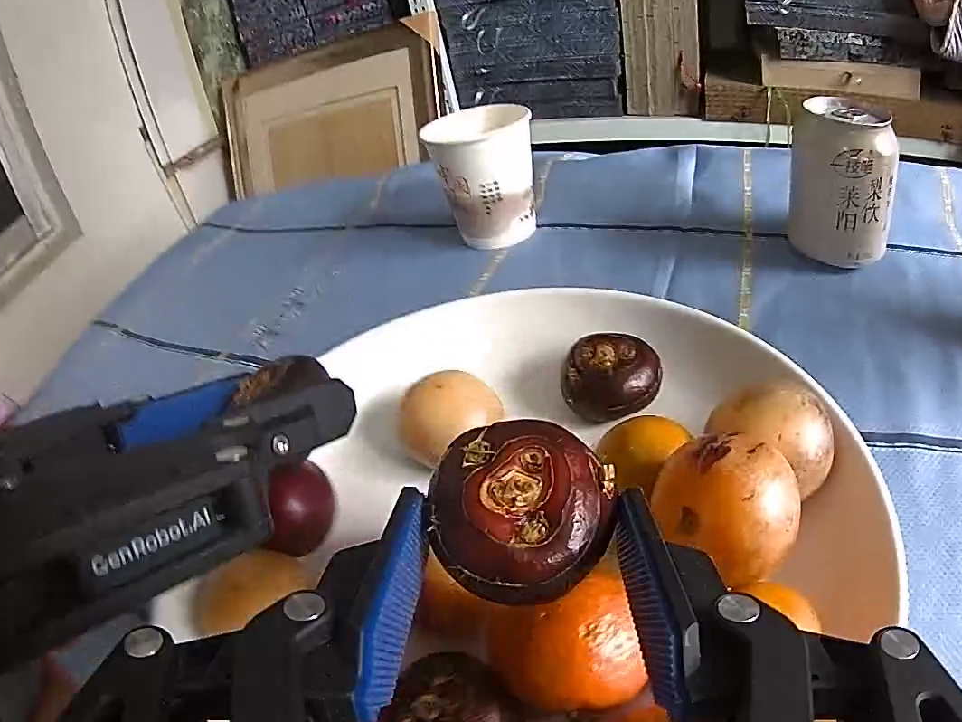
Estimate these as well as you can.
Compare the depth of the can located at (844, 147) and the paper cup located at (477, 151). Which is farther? the paper cup
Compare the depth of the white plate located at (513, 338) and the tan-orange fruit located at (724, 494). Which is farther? the white plate
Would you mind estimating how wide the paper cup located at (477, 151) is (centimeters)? 5.8 cm
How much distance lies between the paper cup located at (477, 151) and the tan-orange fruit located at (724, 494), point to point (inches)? 10.1 in
